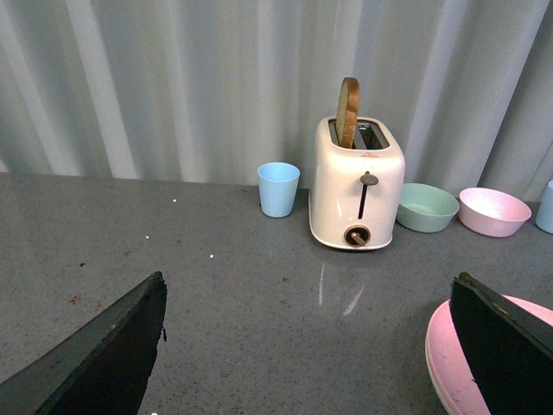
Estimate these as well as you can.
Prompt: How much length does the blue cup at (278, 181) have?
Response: It measures roughly 108 mm.

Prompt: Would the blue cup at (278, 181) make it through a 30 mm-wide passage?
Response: no

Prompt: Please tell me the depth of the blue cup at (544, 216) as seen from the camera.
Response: Maybe 628 mm.

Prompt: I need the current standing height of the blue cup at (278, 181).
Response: Its top is 81 mm up.

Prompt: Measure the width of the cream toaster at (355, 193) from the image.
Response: Around 127 mm across.

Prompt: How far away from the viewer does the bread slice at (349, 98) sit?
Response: 491 mm from the camera.

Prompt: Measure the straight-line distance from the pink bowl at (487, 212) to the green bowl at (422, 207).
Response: 124 mm

